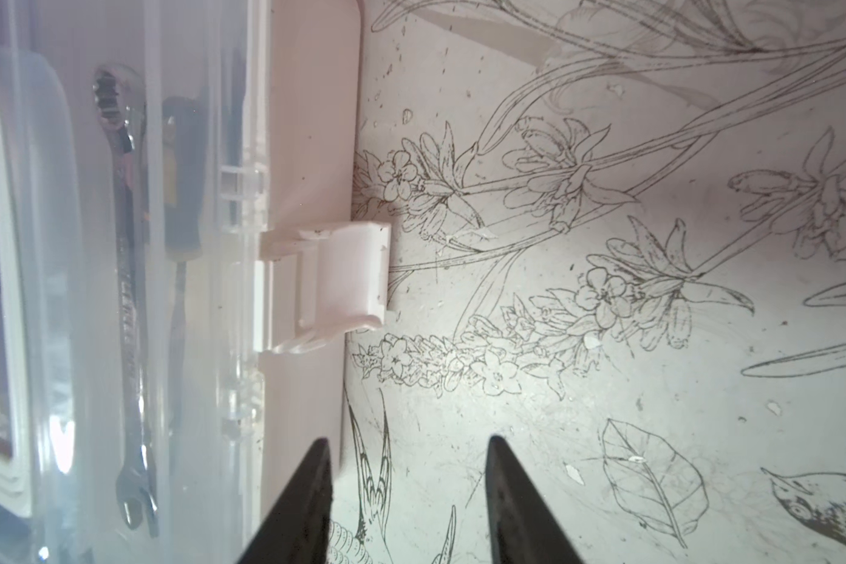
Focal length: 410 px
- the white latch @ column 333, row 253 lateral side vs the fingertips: left
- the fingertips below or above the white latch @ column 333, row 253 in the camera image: below
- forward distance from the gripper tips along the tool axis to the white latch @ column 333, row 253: 86 mm
